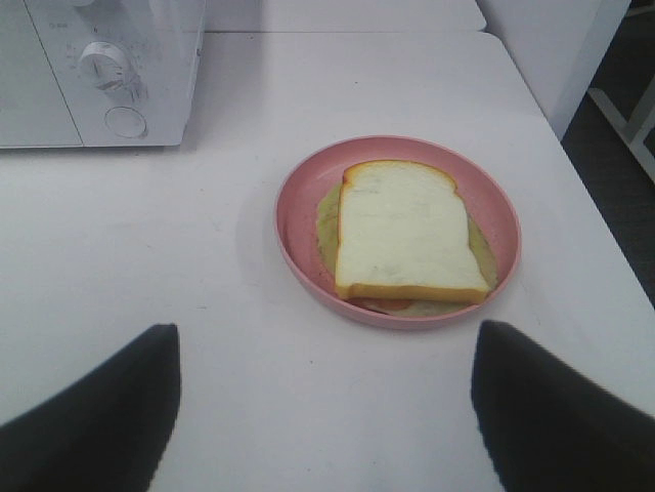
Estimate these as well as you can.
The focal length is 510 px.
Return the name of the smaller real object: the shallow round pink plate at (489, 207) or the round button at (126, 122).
the round button
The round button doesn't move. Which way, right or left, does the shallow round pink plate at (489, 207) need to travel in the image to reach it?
left
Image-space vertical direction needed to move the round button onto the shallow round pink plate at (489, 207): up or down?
down
